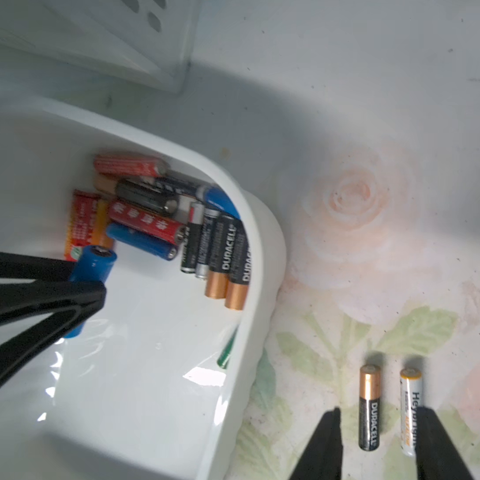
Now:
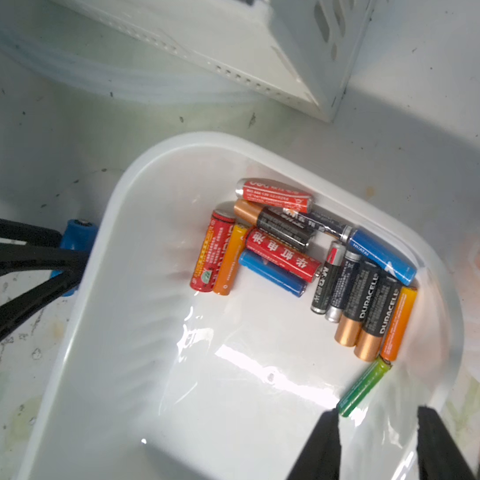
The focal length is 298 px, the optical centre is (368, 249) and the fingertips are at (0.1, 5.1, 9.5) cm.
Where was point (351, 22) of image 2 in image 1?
out of view
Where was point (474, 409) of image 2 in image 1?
[351, 344]
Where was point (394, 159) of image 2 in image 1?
[242, 120]
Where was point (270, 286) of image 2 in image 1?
[141, 254]
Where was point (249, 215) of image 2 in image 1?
[109, 189]
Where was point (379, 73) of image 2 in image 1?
[216, 44]
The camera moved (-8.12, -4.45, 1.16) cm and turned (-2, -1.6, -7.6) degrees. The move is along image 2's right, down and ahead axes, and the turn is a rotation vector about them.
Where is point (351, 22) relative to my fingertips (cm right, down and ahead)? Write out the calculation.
Same point in image 1: out of view, so can't triangulate
Depth ≈ 15.7 cm
Right of the camera ≈ -0.9 cm
Down from the camera ≈ -11.2 cm
From the fingertips = (right, down, depth) - fingertips = (-0.9, -11.2, 15.7) - (0.1, 5.1, 9.5) = (-1.0, -16.3, 6.2) cm
Between the fingers? no
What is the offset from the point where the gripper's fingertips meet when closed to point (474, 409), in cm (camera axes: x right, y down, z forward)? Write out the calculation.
Same point in image 1: (351, 344)
Lens distortion: small
Corrected for the turn = (351, 344) rotated by (2, 1.6, 7.6) degrees = (348, 330)
Parallax in x = 348 - 474 = -126 px
Pixels from centre = 348 - 368 = -20 px
Depth = (focal length × move right - pixels from centre × move ahead) / parallax = (298 × (-8.12) - (-20) × 1.16) / (-126) = (-2419.76 - (-23.2)) / (-126) = -2396.56 / (-126) = 19.0 cm
Right of the camera ≈ 6.8 cm
Down from the camera ≈ 9.5 cm
From the fingertips = (right, down, depth) - fingertips = (6.8, 9.5, 19.0) - (0.1, 5.1, 9.5) = (6.7, 4.4, 9.5) cm
Between the fingers? no
